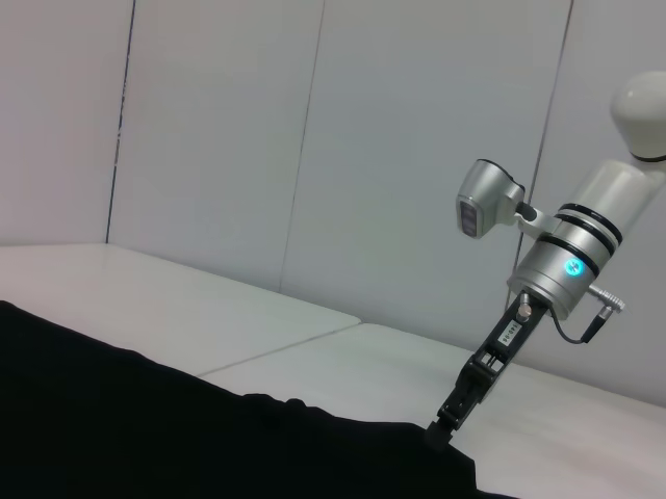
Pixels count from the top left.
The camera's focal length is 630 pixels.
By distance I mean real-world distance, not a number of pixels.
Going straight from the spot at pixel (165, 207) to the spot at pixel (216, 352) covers 48 cm.
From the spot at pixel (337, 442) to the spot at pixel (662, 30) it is 62 cm.
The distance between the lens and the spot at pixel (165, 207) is 110 cm.
